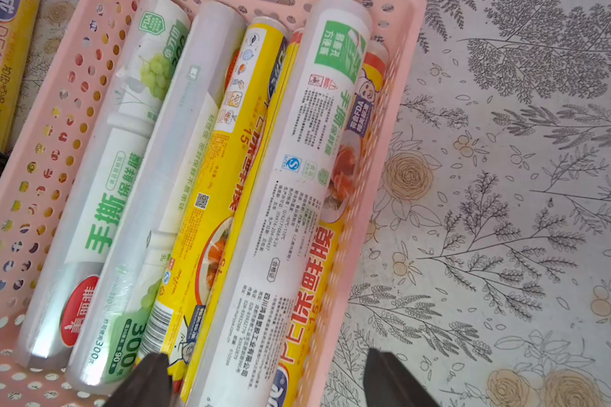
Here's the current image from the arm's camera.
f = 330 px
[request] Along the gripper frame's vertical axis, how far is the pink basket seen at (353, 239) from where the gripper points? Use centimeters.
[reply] 2.6 centimeters down
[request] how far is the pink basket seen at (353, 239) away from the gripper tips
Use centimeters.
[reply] 12.0 centimeters
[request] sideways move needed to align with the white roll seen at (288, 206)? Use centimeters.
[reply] 1.4 centimeters to the right
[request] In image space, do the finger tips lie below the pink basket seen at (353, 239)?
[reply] yes
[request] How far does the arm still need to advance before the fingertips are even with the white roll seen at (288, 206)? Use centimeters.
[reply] 12.1 centimeters
